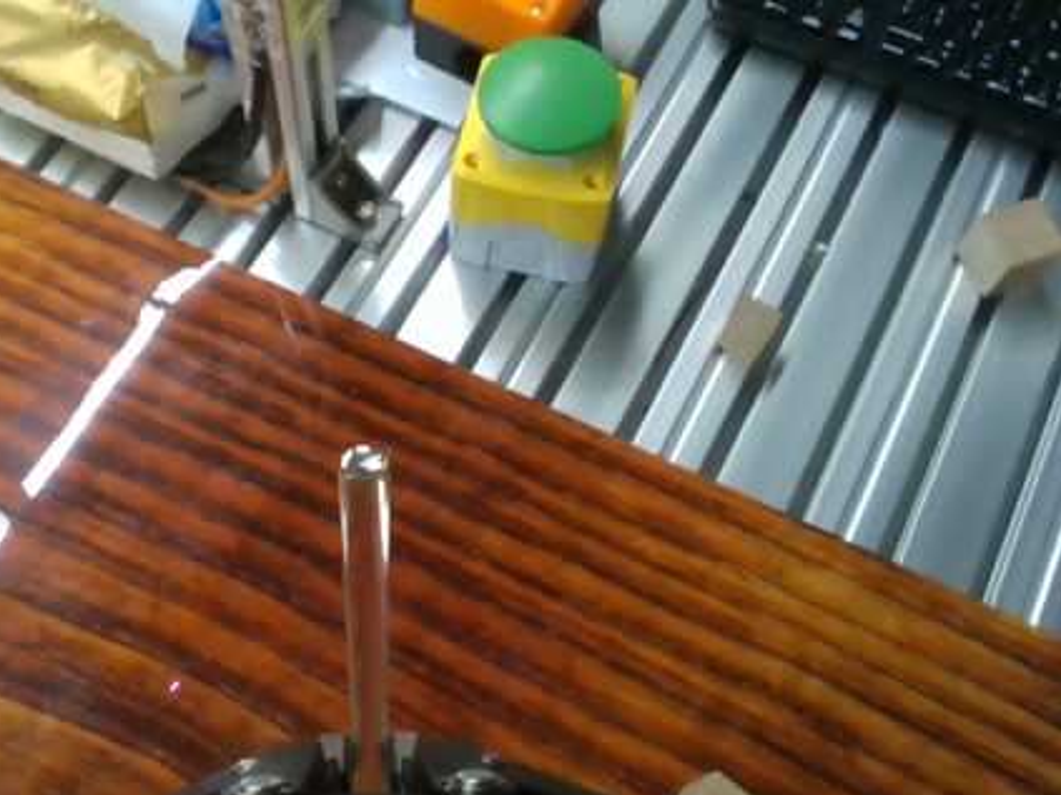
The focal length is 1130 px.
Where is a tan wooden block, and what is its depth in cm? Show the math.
Position in the image: (1014, 249)
Edge pixels: (991, 214), (1033, 285)
Apparent size = √((1033 - 991)² + (285 - 214)²) = 82 px
Real size ≈ 3.9 cm
Depth = focal length × real size / apparent size = 1130 × 3.9 / 82 = 53.7 cm
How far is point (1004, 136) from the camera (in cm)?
56.1
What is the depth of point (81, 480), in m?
0.49
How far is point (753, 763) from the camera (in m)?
0.44
